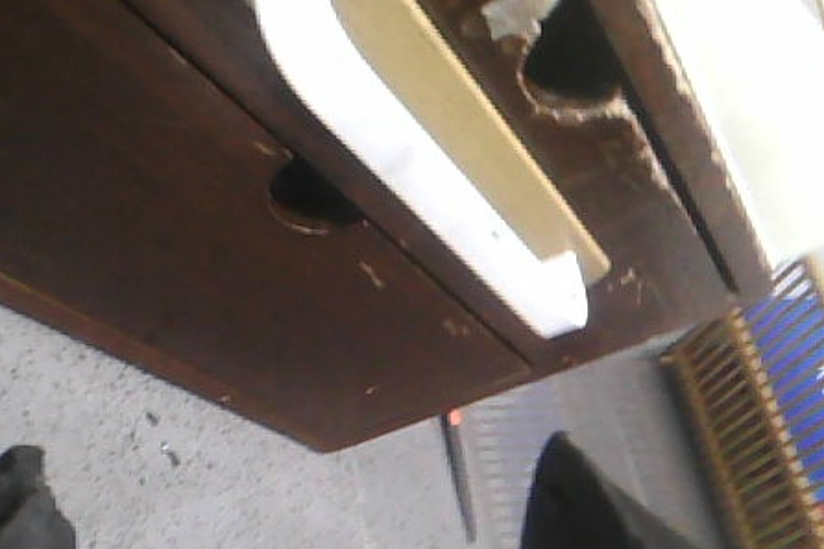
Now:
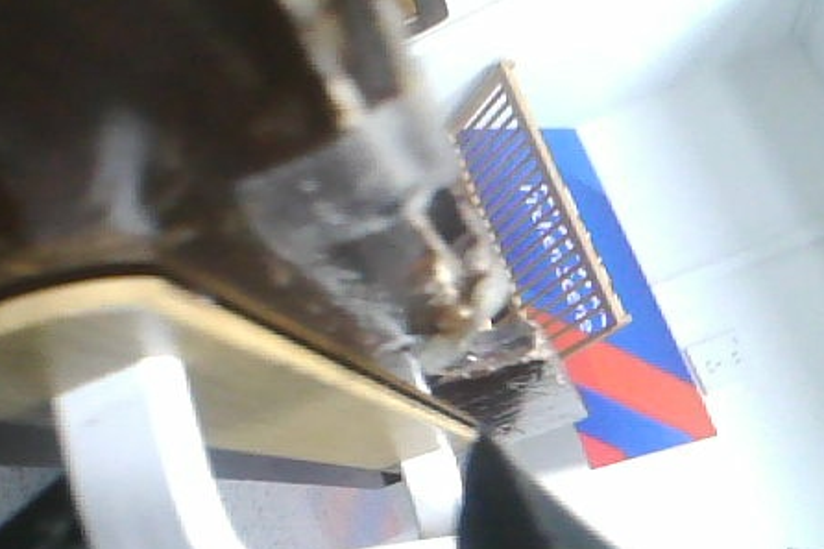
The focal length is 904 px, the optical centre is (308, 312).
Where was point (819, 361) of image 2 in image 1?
out of view
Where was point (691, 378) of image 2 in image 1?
out of view
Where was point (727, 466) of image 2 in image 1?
out of view
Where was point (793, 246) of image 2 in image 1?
out of view
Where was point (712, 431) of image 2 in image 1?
out of view
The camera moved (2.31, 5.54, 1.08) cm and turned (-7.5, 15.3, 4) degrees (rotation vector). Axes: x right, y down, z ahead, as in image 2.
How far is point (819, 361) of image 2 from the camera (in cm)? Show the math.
Same point in image 1: out of view, so can't triangulate
Depth by eye ≈ 135.2 cm
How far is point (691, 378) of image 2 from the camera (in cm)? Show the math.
Same point in image 1: out of view, so can't triangulate
Depth by eye ≈ 136.8 cm
